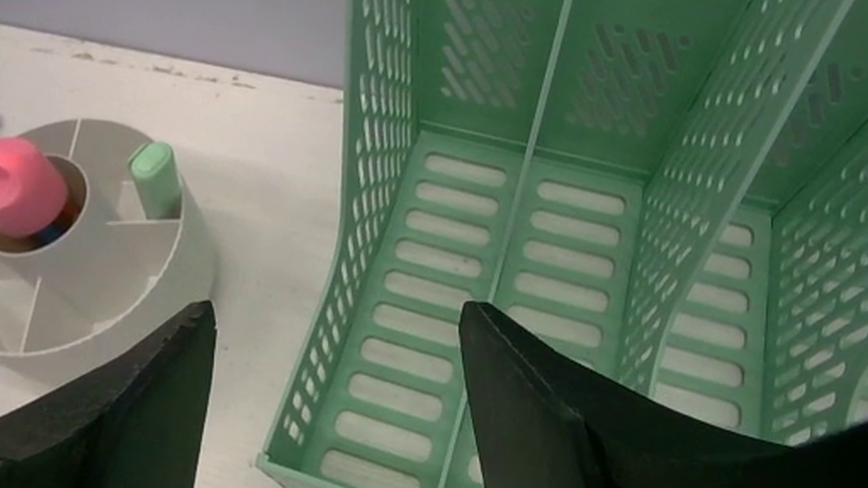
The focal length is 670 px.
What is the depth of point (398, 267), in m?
0.432
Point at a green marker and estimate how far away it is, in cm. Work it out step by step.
Location: (153, 169)
Opposite edges: (136, 185), (177, 177)
Span in the image = sqrt((177 - 136)**2 + (185 - 177)**2) = 42 px
Actual span ~ 2.0 cm
Depth = focal length * actual span / span in the image = 670 * 2.0 / 42 = 31.9 cm
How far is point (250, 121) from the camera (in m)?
0.510
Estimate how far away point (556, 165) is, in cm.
45.8
